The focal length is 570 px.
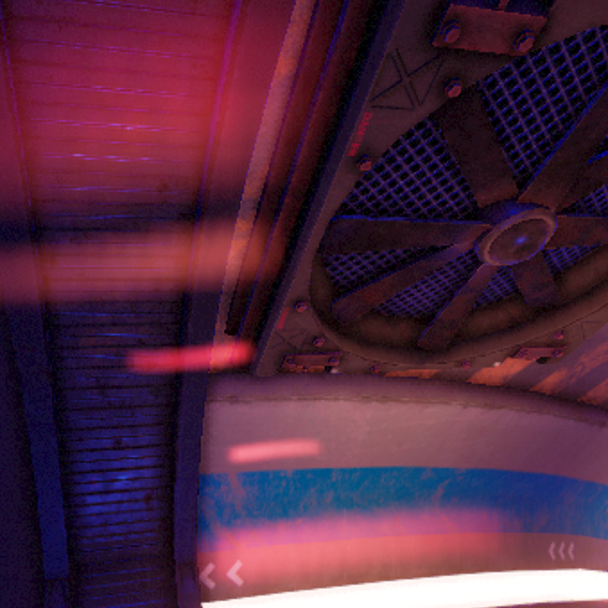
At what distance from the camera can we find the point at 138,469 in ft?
28.5

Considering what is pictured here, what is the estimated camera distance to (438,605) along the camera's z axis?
1214 cm

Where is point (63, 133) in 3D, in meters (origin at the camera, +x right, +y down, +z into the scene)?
(-2.25, -1.53, 5.48)

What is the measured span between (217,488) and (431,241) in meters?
5.54

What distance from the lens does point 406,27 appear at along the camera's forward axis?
484 centimetres

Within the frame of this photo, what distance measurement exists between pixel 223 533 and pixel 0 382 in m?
4.68

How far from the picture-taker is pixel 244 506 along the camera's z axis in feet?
32.9

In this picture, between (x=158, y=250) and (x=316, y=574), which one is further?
(x=316, y=574)

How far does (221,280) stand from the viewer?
701 centimetres

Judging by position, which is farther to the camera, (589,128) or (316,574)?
(316,574)

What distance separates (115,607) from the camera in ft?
28.1

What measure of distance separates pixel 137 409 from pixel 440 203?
495 centimetres

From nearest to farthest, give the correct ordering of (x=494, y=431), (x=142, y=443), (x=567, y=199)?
(x=567, y=199) → (x=142, y=443) → (x=494, y=431)

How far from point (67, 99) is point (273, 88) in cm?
206

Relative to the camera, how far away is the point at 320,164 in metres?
5.90

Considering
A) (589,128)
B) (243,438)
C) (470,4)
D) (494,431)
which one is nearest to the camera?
(470,4)

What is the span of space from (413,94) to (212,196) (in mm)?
2095

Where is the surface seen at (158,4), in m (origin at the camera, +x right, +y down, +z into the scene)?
(-1.16, -2.24, 4.83)

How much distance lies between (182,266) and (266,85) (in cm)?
250

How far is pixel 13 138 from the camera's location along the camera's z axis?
506cm

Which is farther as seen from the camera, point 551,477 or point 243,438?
point 551,477

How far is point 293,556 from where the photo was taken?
10259mm

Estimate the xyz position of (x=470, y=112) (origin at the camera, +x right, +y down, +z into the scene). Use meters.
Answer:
(1.54, -1.74, 6.15)
